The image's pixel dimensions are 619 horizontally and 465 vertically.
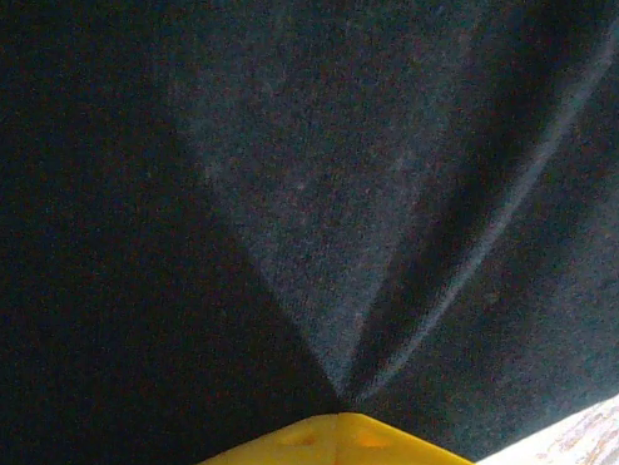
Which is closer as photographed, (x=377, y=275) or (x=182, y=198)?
(x=182, y=198)

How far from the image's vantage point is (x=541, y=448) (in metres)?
0.158

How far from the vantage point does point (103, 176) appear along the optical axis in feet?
0.212

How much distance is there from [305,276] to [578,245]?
8.7 centimetres

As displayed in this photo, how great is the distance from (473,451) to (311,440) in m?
0.072

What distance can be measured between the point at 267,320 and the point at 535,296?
79 mm

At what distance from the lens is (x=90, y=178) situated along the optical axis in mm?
64

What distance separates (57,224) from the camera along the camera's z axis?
0.208 ft

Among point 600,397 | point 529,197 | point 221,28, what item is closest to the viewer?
point 221,28

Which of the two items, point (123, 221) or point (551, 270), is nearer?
point (123, 221)

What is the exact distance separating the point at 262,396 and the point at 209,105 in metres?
0.052

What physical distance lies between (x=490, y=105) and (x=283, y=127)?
48 mm

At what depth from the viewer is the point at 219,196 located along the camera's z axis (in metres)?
0.074

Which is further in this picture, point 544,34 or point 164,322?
point 544,34

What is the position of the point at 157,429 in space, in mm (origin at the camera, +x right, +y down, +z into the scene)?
(-25, 33, 81)

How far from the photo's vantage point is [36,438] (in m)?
0.071

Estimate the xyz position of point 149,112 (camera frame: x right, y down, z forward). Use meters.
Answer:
(-0.020, -0.015, 0.065)

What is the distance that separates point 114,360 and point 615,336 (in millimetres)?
166

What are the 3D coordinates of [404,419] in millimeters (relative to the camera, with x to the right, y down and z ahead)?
(22, 43, 111)

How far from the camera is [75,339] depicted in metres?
0.069

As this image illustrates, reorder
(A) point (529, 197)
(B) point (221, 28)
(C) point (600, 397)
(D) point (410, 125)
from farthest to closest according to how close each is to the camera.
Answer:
(C) point (600, 397) > (A) point (529, 197) > (D) point (410, 125) > (B) point (221, 28)

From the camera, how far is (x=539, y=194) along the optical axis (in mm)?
118

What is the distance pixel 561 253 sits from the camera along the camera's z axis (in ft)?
0.421
